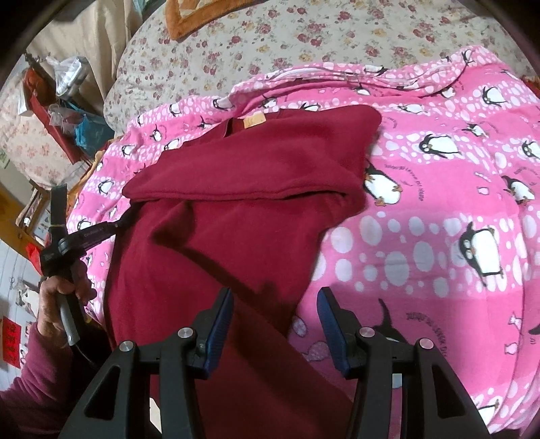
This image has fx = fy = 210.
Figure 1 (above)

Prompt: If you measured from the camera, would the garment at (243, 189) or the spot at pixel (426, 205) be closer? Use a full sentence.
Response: Measured from the camera, the closer of the garment at (243, 189) and the spot at pixel (426, 205) is the spot at pixel (426, 205).

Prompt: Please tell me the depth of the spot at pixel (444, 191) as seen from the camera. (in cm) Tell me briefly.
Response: The spot at pixel (444, 191) sits 13.4 centimetres from the camera.

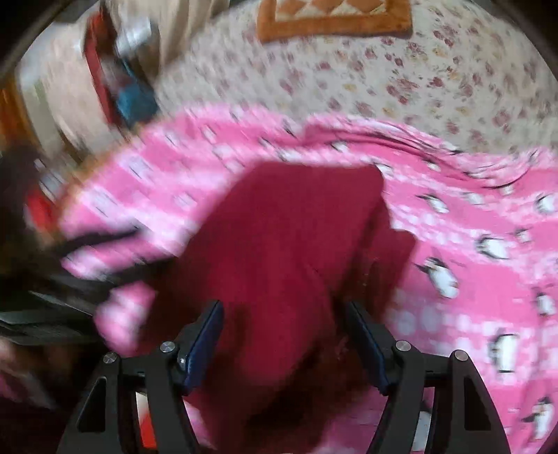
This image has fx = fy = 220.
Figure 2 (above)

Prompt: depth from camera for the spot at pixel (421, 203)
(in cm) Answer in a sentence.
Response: The distance from the camera to the spot at pixel (421, 203) comes out to 25.1 centimetres.

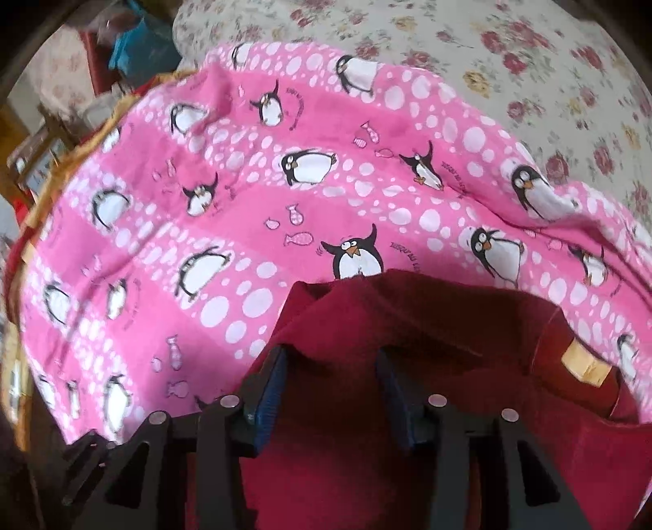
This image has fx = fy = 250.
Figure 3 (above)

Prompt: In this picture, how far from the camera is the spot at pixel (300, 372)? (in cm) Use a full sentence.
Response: The spot at pixel (300, 372) is at a depth of 11.7 centimetres.

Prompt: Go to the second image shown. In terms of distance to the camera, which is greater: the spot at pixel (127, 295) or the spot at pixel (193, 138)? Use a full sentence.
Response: Measured from the camera, the farther of the spot at pixel (127, 295) and the spot at pixel (193, 138) is the spot at pixel (193, 138).

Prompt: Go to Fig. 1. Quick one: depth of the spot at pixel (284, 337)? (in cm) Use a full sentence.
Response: The z-distance from the camera to the spot at pixel (284, 337) is 12.3 centimetres.

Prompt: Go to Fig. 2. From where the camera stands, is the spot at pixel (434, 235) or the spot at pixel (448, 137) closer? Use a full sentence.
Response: In the comparison between the spot at pixel (434, 235) and the spot at pixel (448, 137), the closer to the camera is the spot at pixel (434, 235).

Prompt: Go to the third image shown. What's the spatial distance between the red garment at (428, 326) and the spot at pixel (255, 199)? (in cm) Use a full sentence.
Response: The direct distance between the red garment at (428, 326) and the spot at pixel (255, 199) works out to 18.5 centimetres.

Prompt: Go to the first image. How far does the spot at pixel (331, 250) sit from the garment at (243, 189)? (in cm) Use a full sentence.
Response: As the crow flies, the garment at (243, 189) to the spot at pixel (331, 250) is 10.2 centimetres.

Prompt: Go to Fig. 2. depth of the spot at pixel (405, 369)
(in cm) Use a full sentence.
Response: In camera coordinates, the spot at pixel (405, 369) has a depth of 5.5 centimetres.

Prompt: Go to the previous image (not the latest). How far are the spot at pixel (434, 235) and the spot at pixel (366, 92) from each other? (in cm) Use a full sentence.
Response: From the spot at pixel (434, 235) to the spot at pixel (366, 92) it is 34.0 centimetres.

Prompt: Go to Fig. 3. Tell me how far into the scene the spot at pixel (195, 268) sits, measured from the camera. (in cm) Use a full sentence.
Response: Along the camera's viewing axis, the spot at pixel (195, 268) is 18.3 centimetres out.

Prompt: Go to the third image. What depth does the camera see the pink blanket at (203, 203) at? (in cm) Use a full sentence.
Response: By my estimate, the pink blanket at (203, 203) is 23.2 centimetres from the camera.

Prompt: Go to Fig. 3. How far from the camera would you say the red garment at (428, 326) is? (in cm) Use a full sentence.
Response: The red garment at (428, 326) lies at roughly 12.0 centimetres from the camera.

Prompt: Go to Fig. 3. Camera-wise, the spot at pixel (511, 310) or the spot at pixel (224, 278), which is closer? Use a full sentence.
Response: In the depth comparison of the spot at pixel (511, 310) and the spot at pixel (224, 278), the closer one is the spot at pixel (511, 310).

